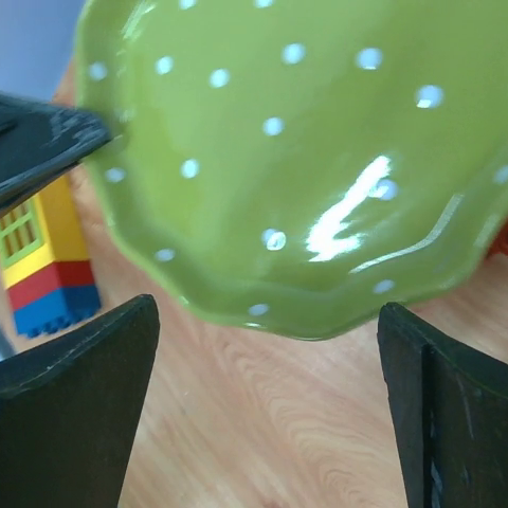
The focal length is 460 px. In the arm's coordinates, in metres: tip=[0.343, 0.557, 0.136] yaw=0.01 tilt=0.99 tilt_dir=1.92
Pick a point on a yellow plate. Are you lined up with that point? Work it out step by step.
Yellow plate: at (343, 129)
Going straight down, the gripper lands at: (297, 300)
Error right in the picture ≈ 0.020 m
Error up in the picture ≈ 0.061 m
Picture right, in the arm's axes = (cos(yaw), sin(yaw)) = (cos(0.01), sin(0.01)) = (1.000, 0.010)
Picture up, in the arm's axes = (-sin(yaw), cos(yaw)) = (-0.010, 1.000)
Move = error right × picture right + error up × picture up = 0.020 × (1.000, 0.010) + 0.061 × (-0.010, 1.000) = (0.019, 0.061) m
Goal = tip + move = (0.343, 0.557) + (0.019, 0.061) = (0.362, 0.618) m
Length of the move = √(0.019² + 0.061²) = 0.064 m
Lined up (within 0.02 m)? 0.064 ≥ 0.02, so no
